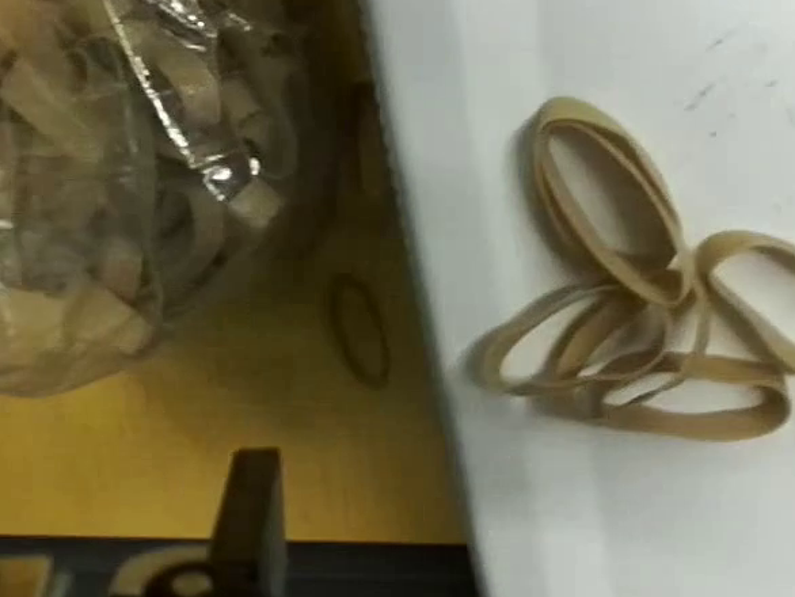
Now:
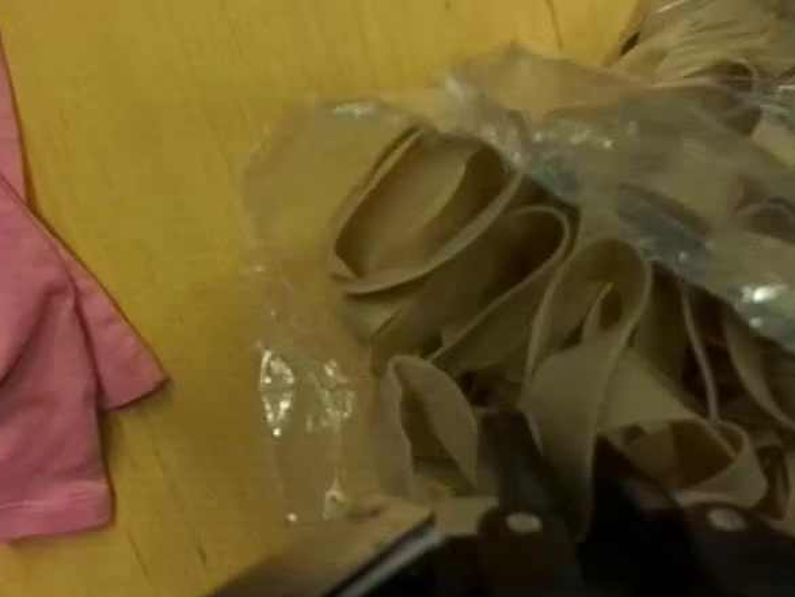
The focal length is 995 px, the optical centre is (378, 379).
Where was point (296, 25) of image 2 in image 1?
out of view
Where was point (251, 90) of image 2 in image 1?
out of view
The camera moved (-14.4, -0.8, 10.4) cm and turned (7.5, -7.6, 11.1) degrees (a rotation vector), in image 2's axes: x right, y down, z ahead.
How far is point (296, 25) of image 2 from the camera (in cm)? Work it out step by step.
Same point in image 1: out of view, so can't triangulate
Estimated depth ≈ 34.6 cm
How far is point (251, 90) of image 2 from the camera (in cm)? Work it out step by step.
Same point in image 1: out of view, so can't triangulate
Estimated depth ≈ 35.8 cm
